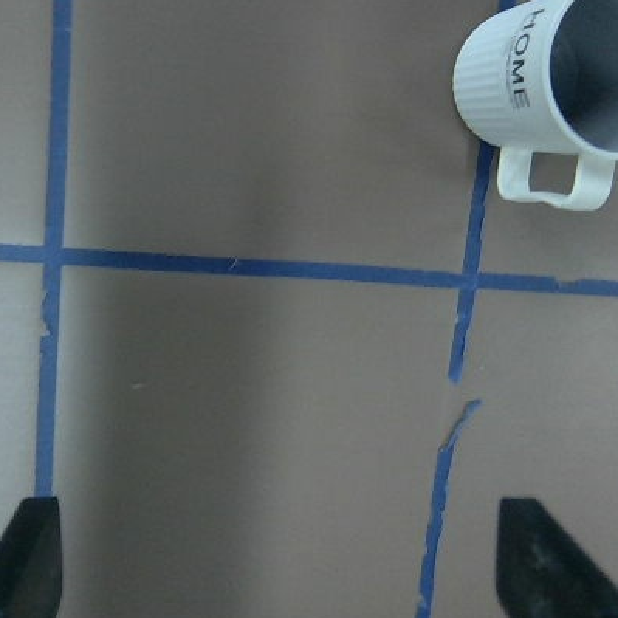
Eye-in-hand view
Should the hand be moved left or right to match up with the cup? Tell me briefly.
Right for the cup.
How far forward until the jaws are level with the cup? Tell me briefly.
About 25.7 cm, forward only.
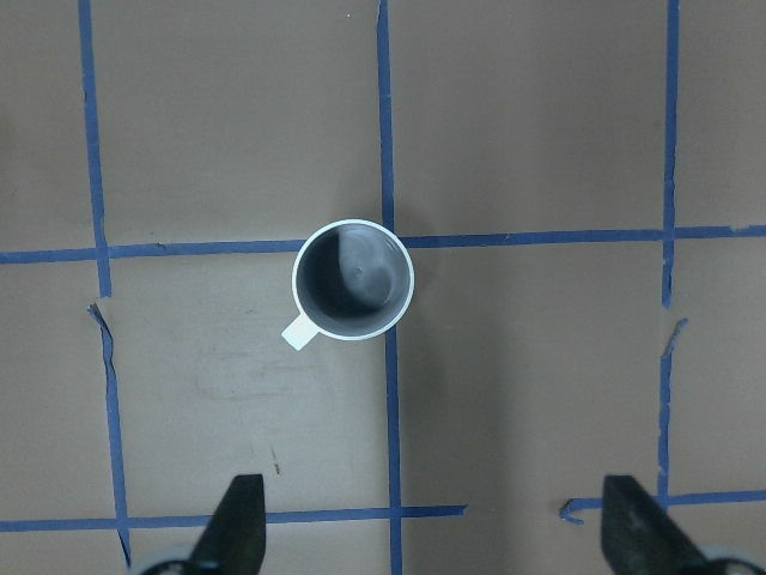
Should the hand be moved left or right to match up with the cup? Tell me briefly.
Left for the cup.
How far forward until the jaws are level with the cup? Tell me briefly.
About 31.7 cm, forward only.
